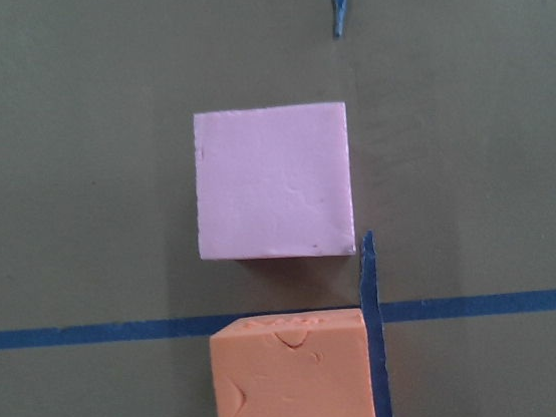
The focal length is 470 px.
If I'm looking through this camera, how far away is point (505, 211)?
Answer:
22.7 cm.
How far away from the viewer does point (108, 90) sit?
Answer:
25.8 cm.
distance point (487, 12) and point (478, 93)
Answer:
4.4 cm.
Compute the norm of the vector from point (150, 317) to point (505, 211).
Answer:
18.6 cm.
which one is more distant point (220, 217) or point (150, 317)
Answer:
Point (150, 317).
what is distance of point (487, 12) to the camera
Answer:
23.9 cm.
